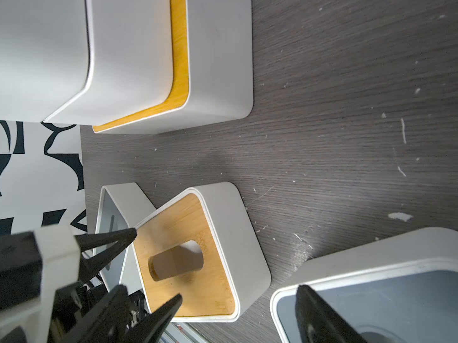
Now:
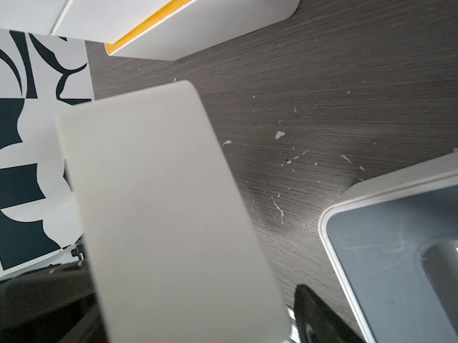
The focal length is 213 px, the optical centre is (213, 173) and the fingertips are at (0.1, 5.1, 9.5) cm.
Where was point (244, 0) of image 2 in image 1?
[204, 112]
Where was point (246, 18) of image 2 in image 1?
[210, 118]
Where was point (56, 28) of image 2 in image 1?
[47, 119]
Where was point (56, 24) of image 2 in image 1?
[47, 118]
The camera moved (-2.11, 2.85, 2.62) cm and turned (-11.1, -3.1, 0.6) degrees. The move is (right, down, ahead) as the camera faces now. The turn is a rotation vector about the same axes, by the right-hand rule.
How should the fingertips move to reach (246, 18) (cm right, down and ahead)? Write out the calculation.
Match in image 1: (210, 118)
Lens distortion: small, but non-square pixels can throw off triangulation
Depth ≈ 18.4 cm
Right of the camera ≈ 2.9 cm
Down from the camera ≈ -12.6 cm
From the fingertips = (right, down, depth) − fingertips = (2.9, -12.6, 18.4) − (0.1, 5.1, 9.5) = (2.8, -17.7, 8.9) cm
Between the fingers? no
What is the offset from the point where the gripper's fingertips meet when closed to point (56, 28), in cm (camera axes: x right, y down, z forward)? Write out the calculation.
Match in image 1: (47, 119)
Lens distortion: small, but non-square pixels can throw off triangulation
Depth ≈ 18.2 cm
Right of the camera ≈ -13.5 cm
Down from the camera ≈ -11.7 cm
From the fingertips = (right, down, depth) − fingertips = (-13.5, -11.7, 18.2) − (0.1, 5.1, 9.5) = (-13.6, -16.8, 8.7) cm
Between the fingers? no
